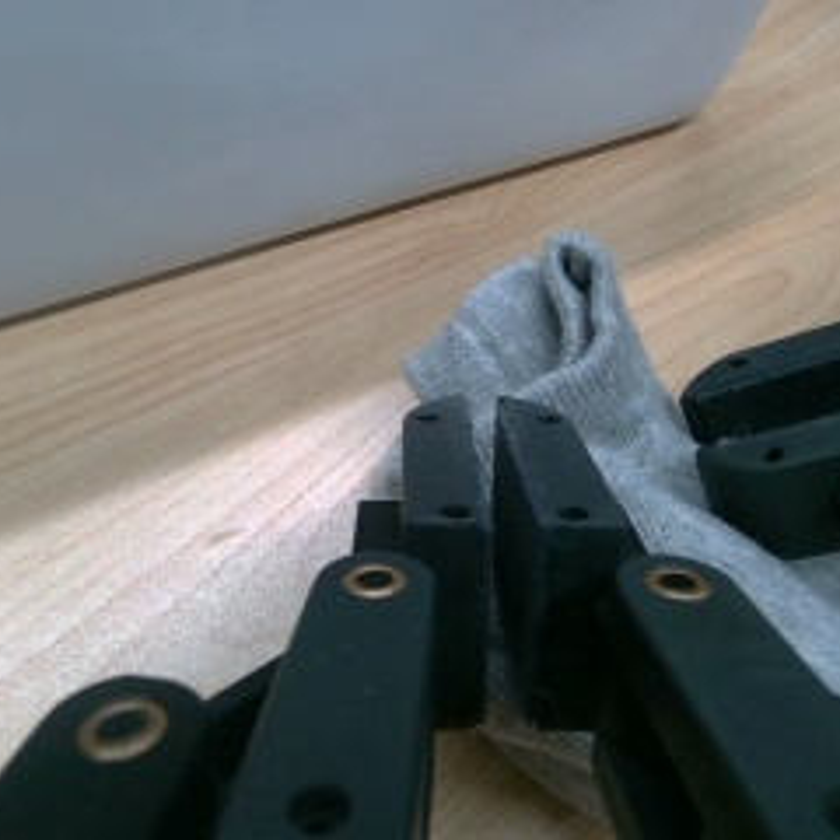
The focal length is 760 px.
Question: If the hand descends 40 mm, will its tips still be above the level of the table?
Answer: nope

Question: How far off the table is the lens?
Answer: It's 115 mm up.

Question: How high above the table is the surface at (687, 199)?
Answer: It's 0 mm up.

